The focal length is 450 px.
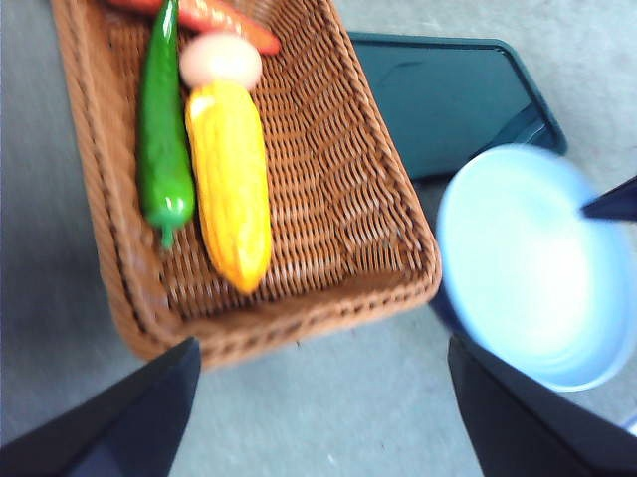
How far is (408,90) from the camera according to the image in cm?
45.4

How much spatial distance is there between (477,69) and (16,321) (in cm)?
49.6

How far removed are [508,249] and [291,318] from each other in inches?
9.86

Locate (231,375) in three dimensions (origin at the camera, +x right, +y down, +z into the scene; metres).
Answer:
(-0.059, 0.085, 0.282)

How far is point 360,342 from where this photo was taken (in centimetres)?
32.5

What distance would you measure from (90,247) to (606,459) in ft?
0.936

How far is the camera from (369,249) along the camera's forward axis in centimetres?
32.4

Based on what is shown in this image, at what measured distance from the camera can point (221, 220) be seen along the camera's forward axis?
0.268m

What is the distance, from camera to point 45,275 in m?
0.265

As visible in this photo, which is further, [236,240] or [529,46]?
[529,46]

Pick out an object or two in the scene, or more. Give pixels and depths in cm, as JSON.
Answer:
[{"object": "flat black tray", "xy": [439, 100], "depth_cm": 46.6}, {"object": "plate", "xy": [528, 268], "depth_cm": 41.2}, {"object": "corn", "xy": [229, 179], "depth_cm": 27.4}, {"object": "green pepper", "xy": [162, 129], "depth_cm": 28.2}, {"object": "brown wicker basket", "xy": [338, 200], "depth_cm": 34.2}]

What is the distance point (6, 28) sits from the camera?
31.8 cm

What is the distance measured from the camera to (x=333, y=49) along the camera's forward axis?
0.357 m

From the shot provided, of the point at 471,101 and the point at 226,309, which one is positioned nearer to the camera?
the point at 226,309

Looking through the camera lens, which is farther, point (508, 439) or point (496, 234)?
point (496, 234)

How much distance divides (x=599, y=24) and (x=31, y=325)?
839 mm

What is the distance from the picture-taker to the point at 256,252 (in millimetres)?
270

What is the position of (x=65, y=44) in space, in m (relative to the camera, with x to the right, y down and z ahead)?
(-0.149, -0.112, 0.259)
